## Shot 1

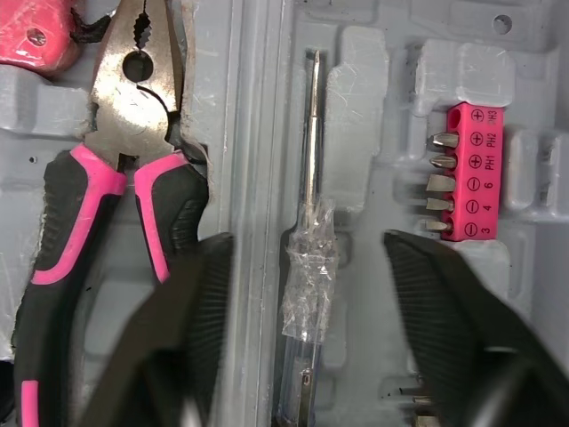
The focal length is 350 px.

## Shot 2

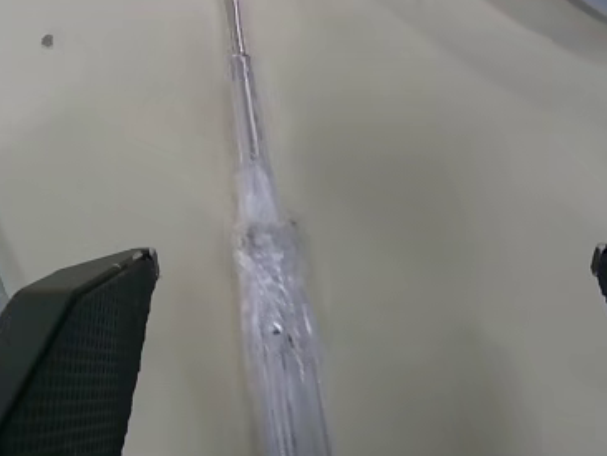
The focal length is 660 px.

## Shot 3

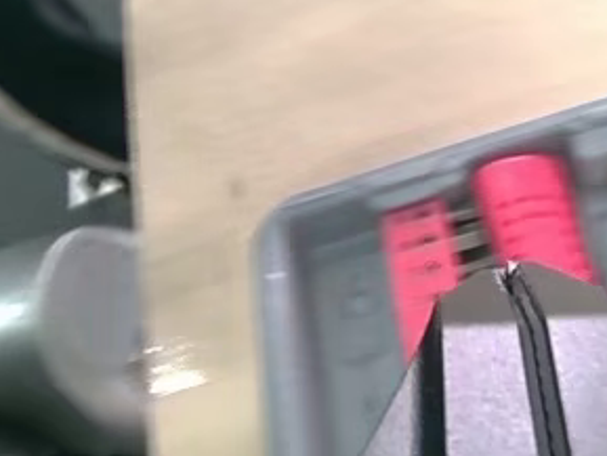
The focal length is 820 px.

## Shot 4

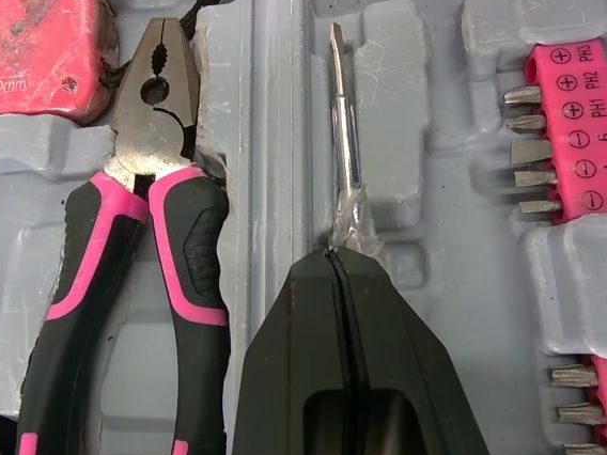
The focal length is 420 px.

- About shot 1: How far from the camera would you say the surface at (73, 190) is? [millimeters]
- 103 millimeters.
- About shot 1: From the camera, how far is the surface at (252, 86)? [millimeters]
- 110 millimeters.
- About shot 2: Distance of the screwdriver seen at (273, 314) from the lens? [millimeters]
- 135 millimeters.
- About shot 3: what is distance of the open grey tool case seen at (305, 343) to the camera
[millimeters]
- 208 millimeters.
